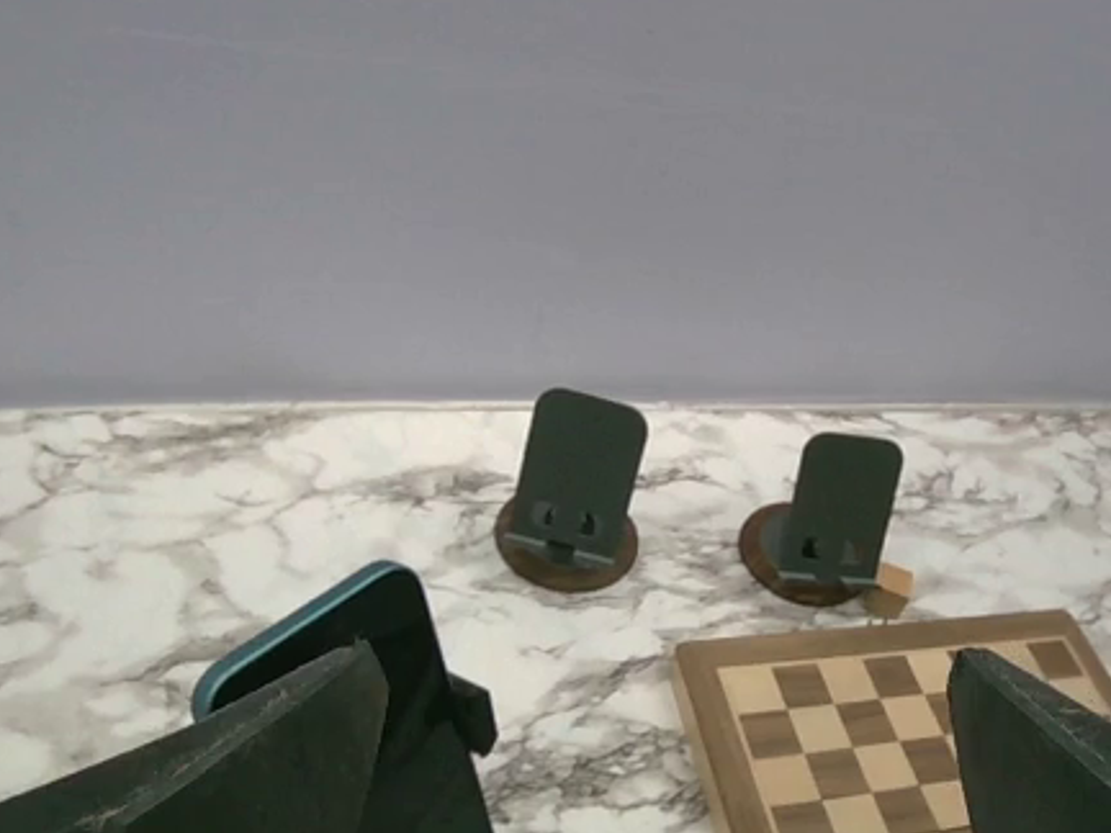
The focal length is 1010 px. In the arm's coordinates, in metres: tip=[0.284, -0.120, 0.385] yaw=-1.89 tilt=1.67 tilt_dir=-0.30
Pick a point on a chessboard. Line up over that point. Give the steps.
Chessboard: at (816, 728)
Going straight down, the gripper lands: below the image
Offset right in the image ~ 0.151 m
Offset up in the image ~ 0.250 m
Image right, in the arm's axes = (cos(yaw), sin(yaw)) = (cos(-1.89), sin(-1.89)) = (-0.314, -0.949)
Image up, in the arm's axes = (-sin(yaw), cos(yaw)) = (0.949, -0.314)
Move = offset right * image right + offset up * image up = 0.151 * (-0.314, -0.949) + 0.250 * (0.949, -0.314) = (0.190, -0.222) m
Target = tip + move = (0.284, -0.120) + (0.190, -0.222) = (0.474, -0.342) m
Length of the move = sqrt(0.190**2 + (-0.222)**2) = 0.292 m
Lined up to begin with (within 0.02 m)? 0.292 >= 0.02, so no
